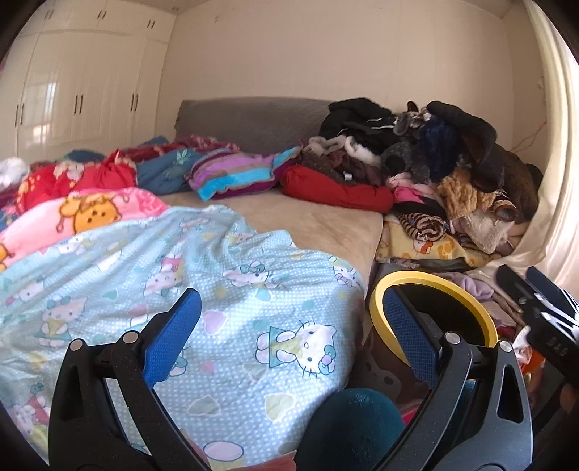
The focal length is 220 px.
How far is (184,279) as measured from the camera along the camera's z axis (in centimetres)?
35.2

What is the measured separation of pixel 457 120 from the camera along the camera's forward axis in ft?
2.281

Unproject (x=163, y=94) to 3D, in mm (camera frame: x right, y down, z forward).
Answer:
(-1699, -1841, 2228)

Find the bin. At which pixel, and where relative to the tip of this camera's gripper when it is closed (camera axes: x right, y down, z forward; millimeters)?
(376, 296), offset (143, 73, 203)

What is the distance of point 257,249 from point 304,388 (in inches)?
11.91

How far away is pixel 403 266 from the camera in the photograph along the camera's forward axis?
35.21 inches

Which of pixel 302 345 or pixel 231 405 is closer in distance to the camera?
pixel 231 405

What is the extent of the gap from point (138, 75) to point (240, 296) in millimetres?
3142

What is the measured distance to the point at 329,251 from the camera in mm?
544

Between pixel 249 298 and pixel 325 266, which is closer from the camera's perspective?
pixel 249 298

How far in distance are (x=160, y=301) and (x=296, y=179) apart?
76.1 cm

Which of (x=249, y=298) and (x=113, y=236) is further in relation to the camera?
(x=113, y=236)

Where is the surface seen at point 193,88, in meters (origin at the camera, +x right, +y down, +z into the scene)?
(-1.122, -1.660, 2.040)

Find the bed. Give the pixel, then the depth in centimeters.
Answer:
(318, 221), 74.3 centimeters

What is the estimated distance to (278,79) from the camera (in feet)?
5.538

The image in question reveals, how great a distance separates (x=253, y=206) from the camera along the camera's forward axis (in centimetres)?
79.7

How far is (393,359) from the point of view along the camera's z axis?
0.870 feet

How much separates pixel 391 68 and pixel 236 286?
6.310 feet

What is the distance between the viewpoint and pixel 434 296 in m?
0.404
